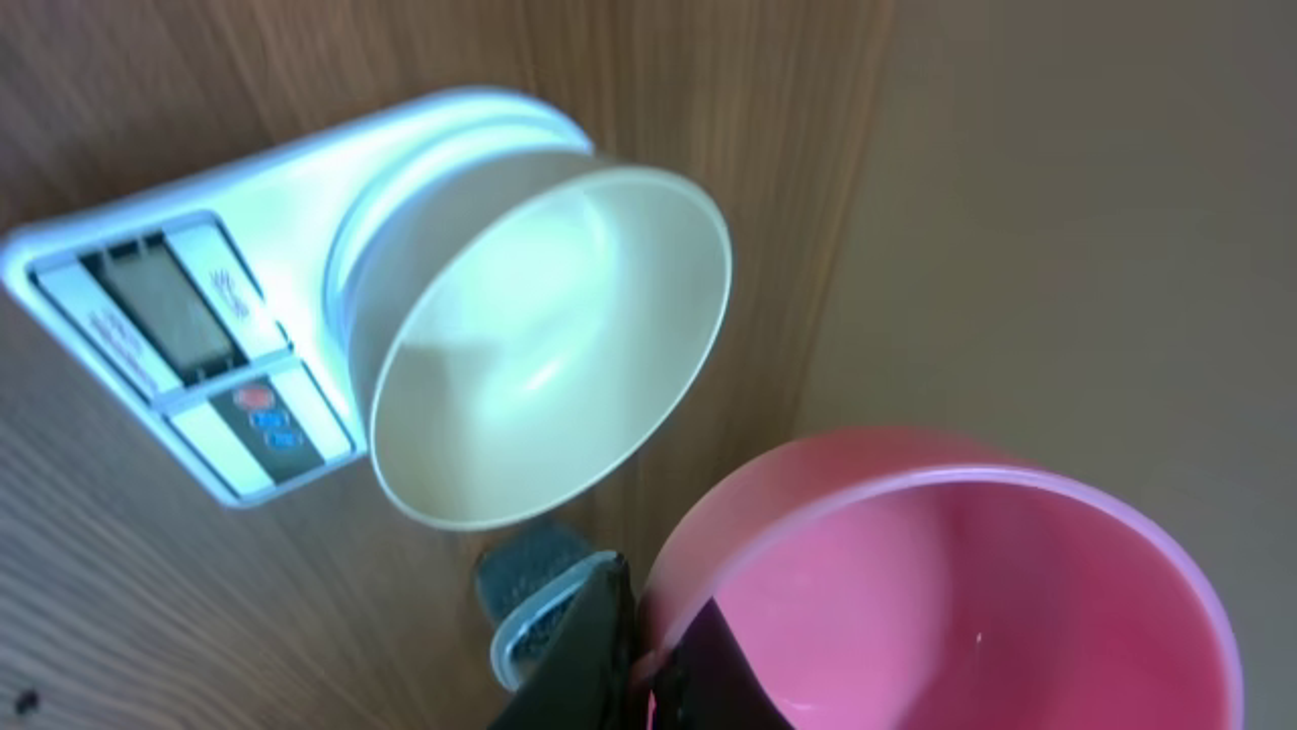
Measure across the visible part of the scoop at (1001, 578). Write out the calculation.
Physical size ≈ 6.8 cm
Edge pixels: (649, 578), (1206, 578)
Apparent size = 1206 − 649 = 557 px
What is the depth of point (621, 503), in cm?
59.6
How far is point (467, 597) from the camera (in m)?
0.52
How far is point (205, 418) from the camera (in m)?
0.27
